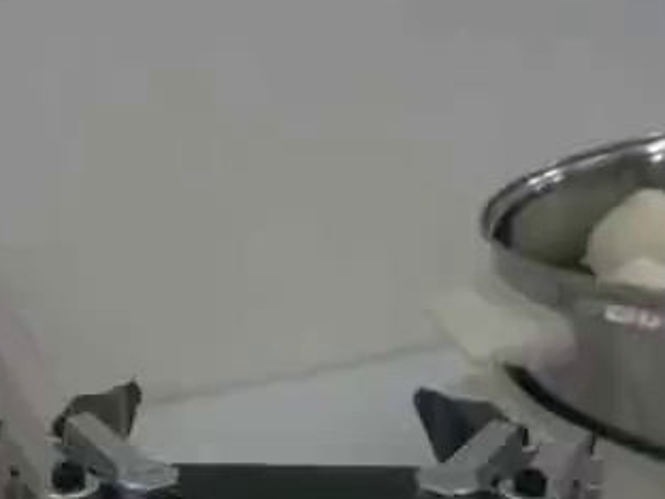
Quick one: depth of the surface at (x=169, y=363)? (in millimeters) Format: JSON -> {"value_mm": 744}
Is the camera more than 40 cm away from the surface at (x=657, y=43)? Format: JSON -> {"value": true}
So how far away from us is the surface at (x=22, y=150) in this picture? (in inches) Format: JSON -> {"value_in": 26.2}
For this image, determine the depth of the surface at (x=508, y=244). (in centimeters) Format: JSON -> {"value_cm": 42.6}
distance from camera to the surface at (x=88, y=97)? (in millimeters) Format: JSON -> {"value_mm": 653}
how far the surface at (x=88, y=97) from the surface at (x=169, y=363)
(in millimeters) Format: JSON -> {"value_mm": 291}
